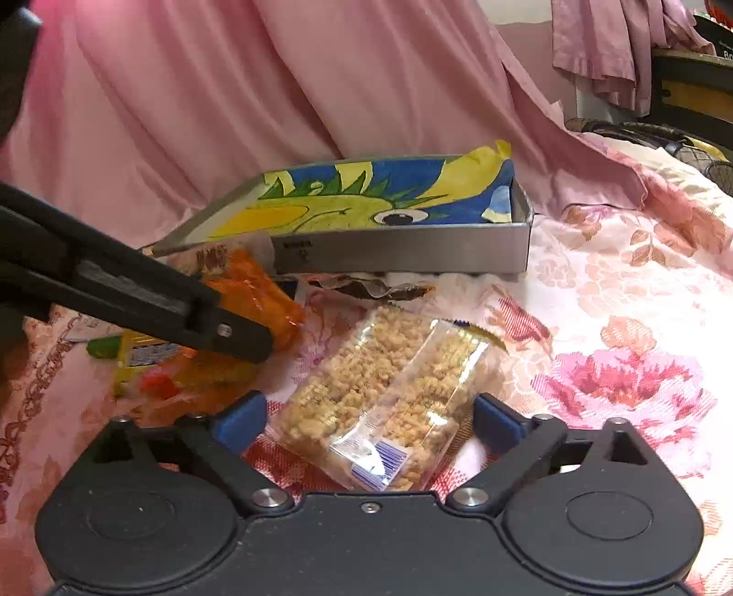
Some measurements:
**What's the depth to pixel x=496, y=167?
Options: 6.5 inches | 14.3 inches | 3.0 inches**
14.3 inches

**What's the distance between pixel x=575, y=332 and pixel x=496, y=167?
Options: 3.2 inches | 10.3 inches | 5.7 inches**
10.3 inches

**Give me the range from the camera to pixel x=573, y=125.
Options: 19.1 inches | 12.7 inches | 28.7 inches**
19.1 inches

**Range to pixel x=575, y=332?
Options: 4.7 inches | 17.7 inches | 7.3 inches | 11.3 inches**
7.3 inches

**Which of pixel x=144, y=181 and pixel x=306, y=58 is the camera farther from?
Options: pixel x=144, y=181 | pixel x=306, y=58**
pixel x=144, y=181

